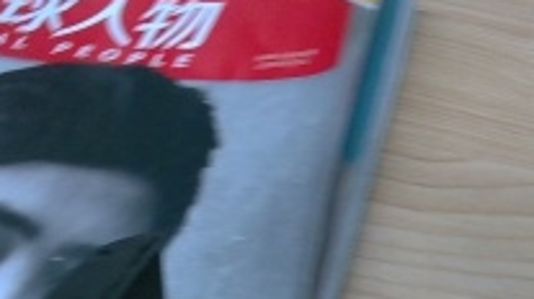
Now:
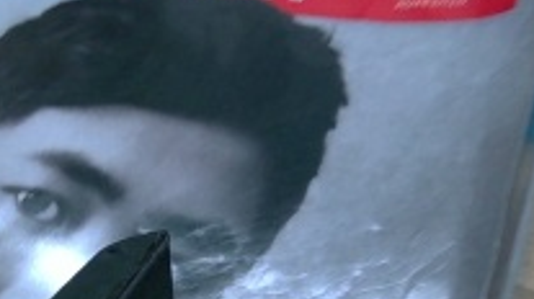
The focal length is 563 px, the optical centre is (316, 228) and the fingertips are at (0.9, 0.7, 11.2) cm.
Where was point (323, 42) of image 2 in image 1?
[199, 99]
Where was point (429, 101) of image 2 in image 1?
[279, 139]
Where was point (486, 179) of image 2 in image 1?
[317, 193]
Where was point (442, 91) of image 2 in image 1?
[289, 131]
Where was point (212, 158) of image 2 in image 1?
[112, 197]
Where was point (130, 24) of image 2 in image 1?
[41, 95]
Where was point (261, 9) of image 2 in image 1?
[150, 76]
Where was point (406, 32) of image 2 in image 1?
[263, 87]
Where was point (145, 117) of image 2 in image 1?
[57, 169]
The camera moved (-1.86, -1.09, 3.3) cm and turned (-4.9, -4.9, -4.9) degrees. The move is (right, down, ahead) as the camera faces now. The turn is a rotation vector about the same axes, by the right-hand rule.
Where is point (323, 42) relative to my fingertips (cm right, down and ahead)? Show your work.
Same point in image 1: (199, 99)
Lens distortion: small
With the camera's turn undone = (199, 99) rotated by (4.9, 4.9, 4.9) degrees = (260, 42)
Parallax in x = 260 - 323 = -63 px
Pixels from centre = 260 - 316 = -56 px
Depth = (focal length × move right - pixels from centre × move ahead) / parallax = (563 × (-1.86) - (-56) × 3.3) / (-63) = (-1047.18 - (-184.8)) / (-63) = -862.38 / (-63) = 13.7 cm
Right of the camera = (x - centre x) × depth / focal length = (323 - 316) × 13.7 / 563 = 0.2 cm
Down from the camera = (y - centre y) × depth / focal length = (42 - 228) × 13.7 / 563 = -4.5 cm
Offset = (right, down, depth) - fingertips = (0.2, -4.5, 13.7) - (0.9, 0.7, 11.2) = (-0.7, -5.2, 2.5) cm
If I closed now, would that point be between the fingertips? no
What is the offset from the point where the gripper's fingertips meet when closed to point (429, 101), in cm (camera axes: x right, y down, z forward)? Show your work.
Same point in image 1: (279, 139)
Lens distortion: small
With the camera's turn undone = (279, 139) rotated by (4.9, 4.9, 4.9) degrees = (337, 88)
Parallax in x = 337 - 429 = -92 px
Pixels from centre = 337 - 316 = 21 px
Depth = (focal length × move right - pixels from centre × move ahead) / parallax = (563 × (-1.86) - 21 × 3.3) / (-92) = (-1047.18 - 69.3) / (-92) = -1116.48 / (-92) = 12.1 cm
Right of the camera = (x - centre x) × depth / focal length = (429 - 316) × 12.1 / 563 = 2.4 cm
Down from the camera = (y - centre y) × depth / focal length = (101 - 228) × 12.1 / 563 = -2.7 cm
Offset = (right, down, depth) - fingertips = (2.4, -2.7, 12.1) - (0.9, 0.7, 11.2) = (1.5, -3.4, 0.9) cm
If I closed now, would that point be between the fingertips? no
